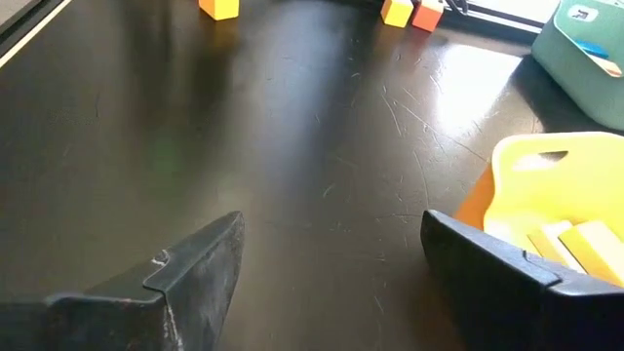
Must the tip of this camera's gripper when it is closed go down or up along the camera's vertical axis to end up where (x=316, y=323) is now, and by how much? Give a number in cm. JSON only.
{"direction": "down", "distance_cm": 5.9}

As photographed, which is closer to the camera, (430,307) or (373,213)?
(430,307)

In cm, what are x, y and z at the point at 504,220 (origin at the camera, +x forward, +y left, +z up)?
(23.5, -14.4, -3.4)

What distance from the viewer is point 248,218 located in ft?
0.65

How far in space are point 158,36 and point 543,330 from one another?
342 mm

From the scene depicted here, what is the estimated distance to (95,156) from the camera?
0.20 meters

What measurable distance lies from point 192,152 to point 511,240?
23.7 cm

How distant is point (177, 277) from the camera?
0.06 meters

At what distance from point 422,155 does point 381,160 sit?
1.66 inches

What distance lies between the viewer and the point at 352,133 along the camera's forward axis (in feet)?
0.90

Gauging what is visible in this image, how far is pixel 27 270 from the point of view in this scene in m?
0.15

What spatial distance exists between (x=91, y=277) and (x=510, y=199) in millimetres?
259

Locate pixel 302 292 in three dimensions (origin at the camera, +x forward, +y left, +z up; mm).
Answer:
(176, 4, -64)

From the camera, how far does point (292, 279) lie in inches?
7.07

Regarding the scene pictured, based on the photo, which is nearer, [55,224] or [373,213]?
[55,224]

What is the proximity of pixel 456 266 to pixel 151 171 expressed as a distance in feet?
0.60

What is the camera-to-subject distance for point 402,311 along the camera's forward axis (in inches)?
7.18

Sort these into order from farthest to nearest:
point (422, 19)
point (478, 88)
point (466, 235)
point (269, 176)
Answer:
1. point (422, 19)
2. point (478, 88)
3. point (269, 176)
4. point (466, 235)

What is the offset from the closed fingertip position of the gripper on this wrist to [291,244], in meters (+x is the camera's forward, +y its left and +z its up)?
(0.084, 0.022, -0.023)

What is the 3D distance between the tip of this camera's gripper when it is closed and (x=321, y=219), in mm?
101

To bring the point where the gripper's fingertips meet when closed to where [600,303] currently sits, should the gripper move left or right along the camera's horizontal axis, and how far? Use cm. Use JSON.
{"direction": "right", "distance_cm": 3.7}

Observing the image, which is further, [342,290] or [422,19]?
[422,19]

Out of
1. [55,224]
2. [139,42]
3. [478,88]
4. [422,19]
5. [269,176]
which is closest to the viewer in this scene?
[55,224]

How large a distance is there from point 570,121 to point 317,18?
1.088ft

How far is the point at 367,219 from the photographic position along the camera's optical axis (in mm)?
218

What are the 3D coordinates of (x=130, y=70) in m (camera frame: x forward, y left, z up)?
(0.259, 0.147, 0.085)

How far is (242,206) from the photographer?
0.20 metres
